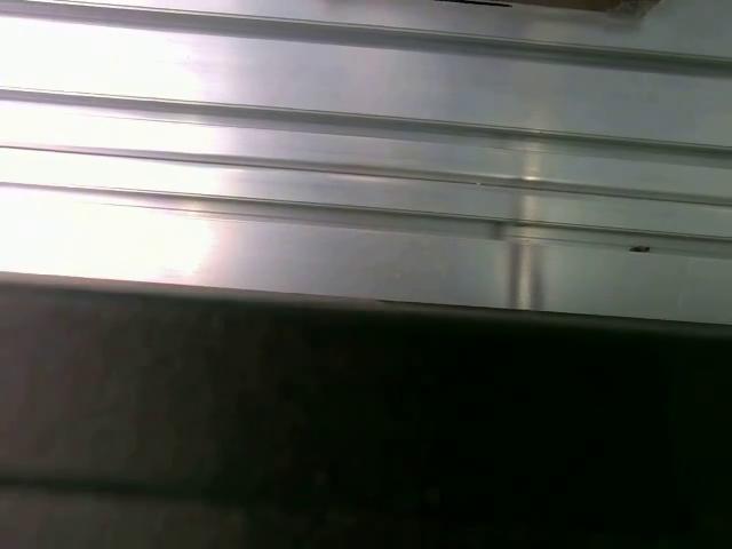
What depth would a depth sensor at the camera report for point (319, 240) in inches? A rough figure will do.

Roughly 8 inches

How far is point (479, 260) from where the picture was taken in inches? A rough figure will do.

Roughly 8 inches

what is distance of point (405, 168) to the camera
(in inches) A rough figure will do.

Roughly 8 inches

